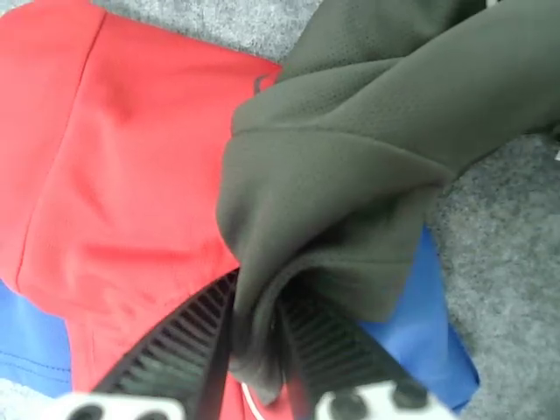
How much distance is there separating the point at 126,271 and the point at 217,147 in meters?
0.06

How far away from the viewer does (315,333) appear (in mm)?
99

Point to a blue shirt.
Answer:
(429, 306)

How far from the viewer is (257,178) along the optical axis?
0.376ft

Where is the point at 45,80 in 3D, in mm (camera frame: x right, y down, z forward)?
(-89, -50, 152)

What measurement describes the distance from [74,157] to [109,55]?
4.3cm

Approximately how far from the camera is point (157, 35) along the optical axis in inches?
6.46

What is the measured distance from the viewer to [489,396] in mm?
198

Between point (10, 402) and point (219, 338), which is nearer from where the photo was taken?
point (219, 338)

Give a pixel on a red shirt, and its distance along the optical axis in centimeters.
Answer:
[115, 167], 14.4 centimeters

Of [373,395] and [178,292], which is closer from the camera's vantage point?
[373,395]

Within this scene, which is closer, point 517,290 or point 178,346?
point 178,346

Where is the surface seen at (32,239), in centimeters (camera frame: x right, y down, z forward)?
(-9.4, 1.1, 15.2)

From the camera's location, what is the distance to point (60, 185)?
0.15 metres

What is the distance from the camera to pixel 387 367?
0.09 meters

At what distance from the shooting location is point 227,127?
5.58 inches

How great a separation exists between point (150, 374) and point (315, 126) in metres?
0.07

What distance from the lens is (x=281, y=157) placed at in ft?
0.36

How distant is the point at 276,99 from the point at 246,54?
0.06 meters
